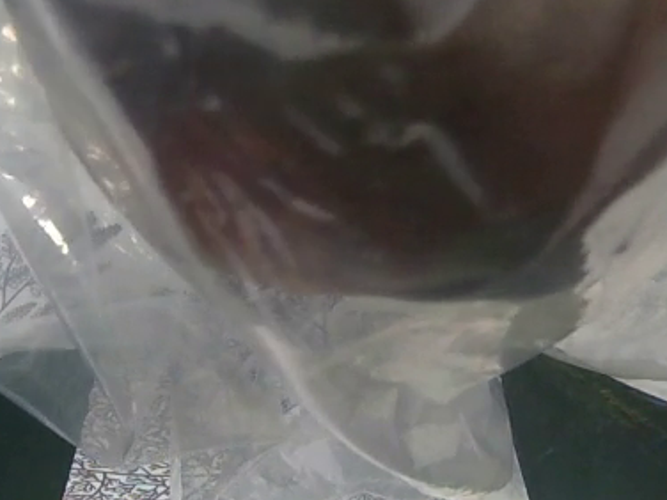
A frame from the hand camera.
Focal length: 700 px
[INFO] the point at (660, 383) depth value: 16 cm
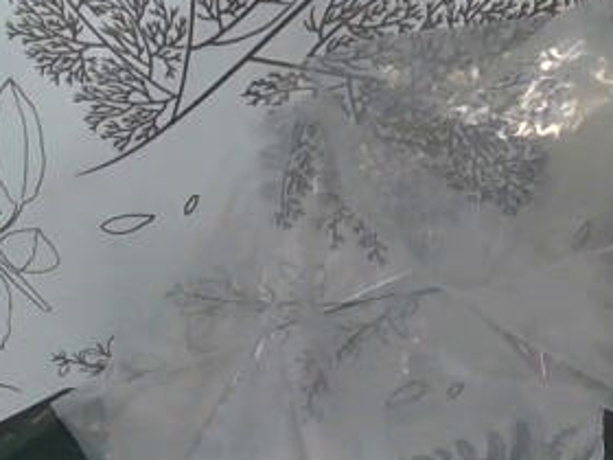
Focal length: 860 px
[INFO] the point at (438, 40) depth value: 13 cm
